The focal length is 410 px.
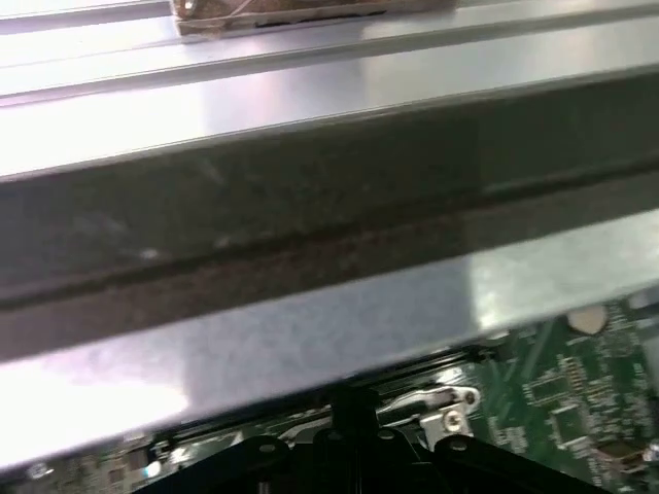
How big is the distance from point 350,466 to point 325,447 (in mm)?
12

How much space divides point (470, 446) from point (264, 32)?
203 mm

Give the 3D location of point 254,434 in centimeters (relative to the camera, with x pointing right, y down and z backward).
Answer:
(-3.0, 7.5, -16.7)

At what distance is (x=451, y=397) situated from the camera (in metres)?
0.179

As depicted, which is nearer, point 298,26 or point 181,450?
point 181,450

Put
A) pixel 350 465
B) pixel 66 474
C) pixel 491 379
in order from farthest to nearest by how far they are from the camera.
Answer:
pixel 491 379 → pixel 66 474 → pixel 350 465

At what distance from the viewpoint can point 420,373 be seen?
6.91 inches

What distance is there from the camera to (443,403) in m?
0.177

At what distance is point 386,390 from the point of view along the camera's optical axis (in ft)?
0.569

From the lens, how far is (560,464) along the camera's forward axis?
0.609 ft

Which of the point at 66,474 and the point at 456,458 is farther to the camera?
the point at 66,474

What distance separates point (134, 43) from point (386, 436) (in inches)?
8.13

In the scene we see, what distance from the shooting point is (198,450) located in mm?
164

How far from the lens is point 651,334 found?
218 mm

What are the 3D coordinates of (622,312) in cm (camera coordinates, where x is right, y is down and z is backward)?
(14.6, 3.0, -20.0)

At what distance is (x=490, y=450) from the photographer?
0.103 m

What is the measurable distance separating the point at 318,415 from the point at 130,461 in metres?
0.077

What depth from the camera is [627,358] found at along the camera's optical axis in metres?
0.197

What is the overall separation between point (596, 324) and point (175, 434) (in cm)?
19.3

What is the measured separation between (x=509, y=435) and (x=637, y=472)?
66 millimetres

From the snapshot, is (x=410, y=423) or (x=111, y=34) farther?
(x=111, y=34)

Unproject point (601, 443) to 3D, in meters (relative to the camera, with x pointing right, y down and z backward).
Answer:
(0.129, 0.090, -0.190)

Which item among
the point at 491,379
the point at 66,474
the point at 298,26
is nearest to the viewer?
the point at 66,474
